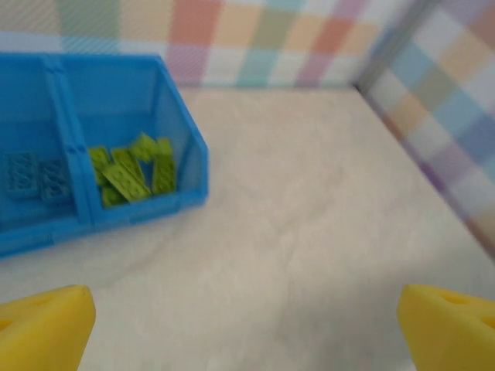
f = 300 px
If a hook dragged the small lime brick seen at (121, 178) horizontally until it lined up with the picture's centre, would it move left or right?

right

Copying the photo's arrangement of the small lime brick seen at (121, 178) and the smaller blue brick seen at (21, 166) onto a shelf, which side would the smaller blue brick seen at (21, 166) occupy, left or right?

left

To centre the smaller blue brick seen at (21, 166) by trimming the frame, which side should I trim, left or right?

right

